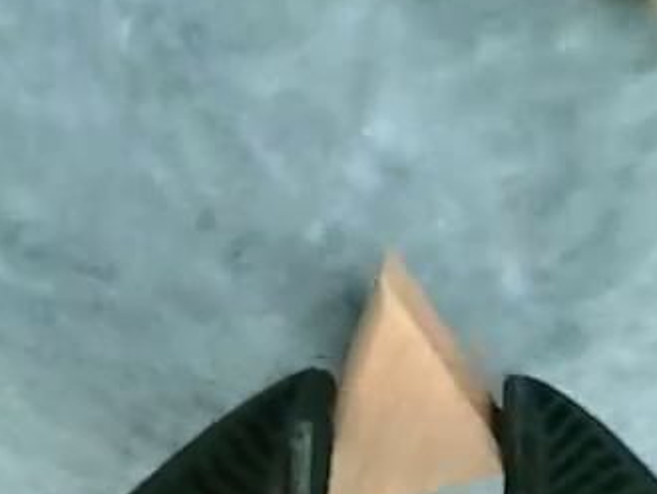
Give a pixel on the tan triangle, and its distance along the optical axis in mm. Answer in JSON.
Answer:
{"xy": [401, 411], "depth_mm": 112}

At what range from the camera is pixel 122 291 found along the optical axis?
0.123m

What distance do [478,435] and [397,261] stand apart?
0.079 ft

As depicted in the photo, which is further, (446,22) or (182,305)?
(182,305)

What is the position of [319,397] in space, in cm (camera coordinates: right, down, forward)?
(-0.1, 1.9, 11.5)

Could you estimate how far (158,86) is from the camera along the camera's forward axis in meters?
0.105

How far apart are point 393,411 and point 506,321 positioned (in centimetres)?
1.9

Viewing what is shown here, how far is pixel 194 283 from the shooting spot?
120mm

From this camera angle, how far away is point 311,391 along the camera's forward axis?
0.378 ft

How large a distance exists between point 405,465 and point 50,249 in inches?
2.10

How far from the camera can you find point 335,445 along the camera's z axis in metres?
0.116

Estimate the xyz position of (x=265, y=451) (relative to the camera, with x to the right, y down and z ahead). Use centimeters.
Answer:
(-0.7, 2.4, 10.6)

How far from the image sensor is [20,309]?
4.99 inches

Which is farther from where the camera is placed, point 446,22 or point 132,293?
point 132,293

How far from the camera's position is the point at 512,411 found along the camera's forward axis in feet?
0.365

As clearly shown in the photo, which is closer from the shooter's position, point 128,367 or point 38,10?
point 38,10

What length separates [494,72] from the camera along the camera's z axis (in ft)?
0.320

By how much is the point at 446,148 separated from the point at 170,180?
1.34 inches
